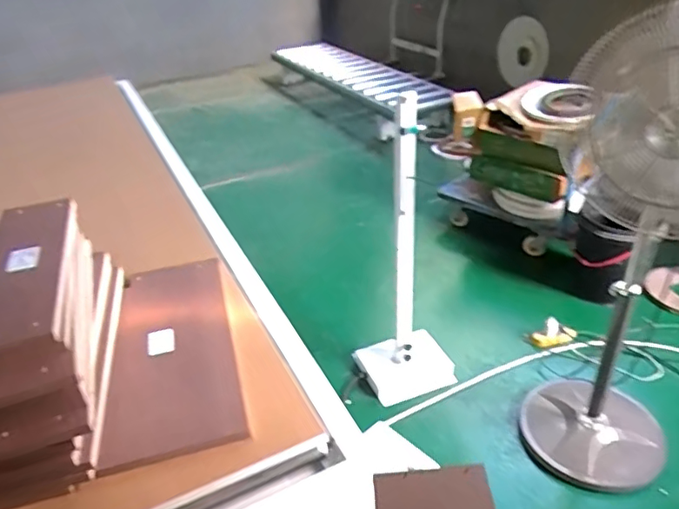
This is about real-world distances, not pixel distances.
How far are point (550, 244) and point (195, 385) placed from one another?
7.181 feet

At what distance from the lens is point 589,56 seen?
4.193 feet

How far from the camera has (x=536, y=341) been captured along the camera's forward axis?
7.326 feet

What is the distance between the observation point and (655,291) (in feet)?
8.080

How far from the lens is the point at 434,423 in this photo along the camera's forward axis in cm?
190.8

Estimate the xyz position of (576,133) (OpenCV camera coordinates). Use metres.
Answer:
(1.019, -0.521, 2.399)

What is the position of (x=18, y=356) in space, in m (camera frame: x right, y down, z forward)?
(-0.401, 0.128, 0.699)

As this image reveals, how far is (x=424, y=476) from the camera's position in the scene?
0.586 m

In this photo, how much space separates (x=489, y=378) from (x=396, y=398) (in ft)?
1.181

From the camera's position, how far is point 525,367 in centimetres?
210.4

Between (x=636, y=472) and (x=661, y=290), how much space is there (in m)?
1.062

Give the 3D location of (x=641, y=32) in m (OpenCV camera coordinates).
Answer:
(0.638, -0.470, 1.182)

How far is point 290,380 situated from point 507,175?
6.570 feet

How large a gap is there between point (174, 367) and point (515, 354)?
157.6 cm

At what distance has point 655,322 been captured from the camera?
2174mm

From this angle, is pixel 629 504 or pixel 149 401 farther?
pixel 629 504

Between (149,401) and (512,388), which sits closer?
(149,401)

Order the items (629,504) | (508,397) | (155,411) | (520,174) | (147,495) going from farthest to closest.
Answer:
(520,174) > (508,397) > (629,504) > (155,411) > (147,495)

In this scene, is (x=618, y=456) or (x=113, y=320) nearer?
(x=113, y=320)

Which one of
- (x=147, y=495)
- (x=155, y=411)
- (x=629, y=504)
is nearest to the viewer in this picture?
(x=147, y=495)

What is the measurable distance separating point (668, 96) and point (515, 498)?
1.199 m

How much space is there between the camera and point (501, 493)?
5.595 ft

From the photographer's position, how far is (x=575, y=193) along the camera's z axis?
2.561 m
